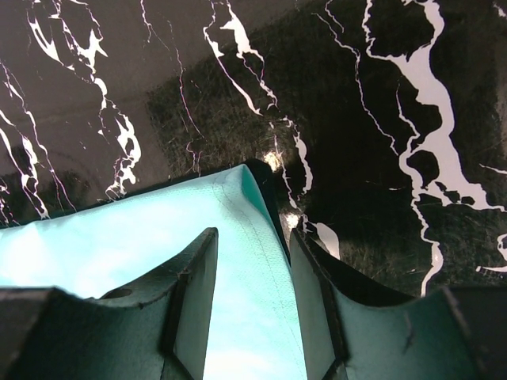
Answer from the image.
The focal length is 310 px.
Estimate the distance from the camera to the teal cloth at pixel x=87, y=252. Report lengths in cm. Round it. 23
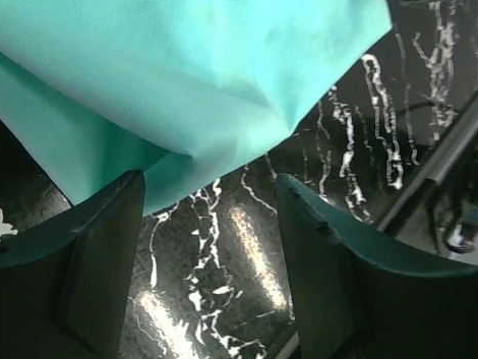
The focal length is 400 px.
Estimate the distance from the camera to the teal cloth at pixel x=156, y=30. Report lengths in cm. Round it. 18
